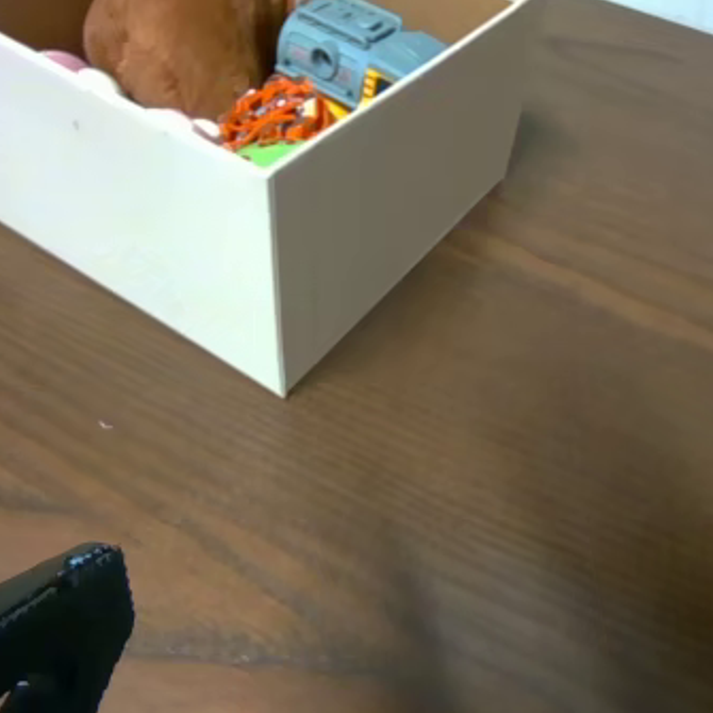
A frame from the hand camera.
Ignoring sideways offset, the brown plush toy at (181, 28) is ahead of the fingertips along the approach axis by 9.8 in.
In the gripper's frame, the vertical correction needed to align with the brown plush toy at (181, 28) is 3.0 in up.
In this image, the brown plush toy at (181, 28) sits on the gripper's left.
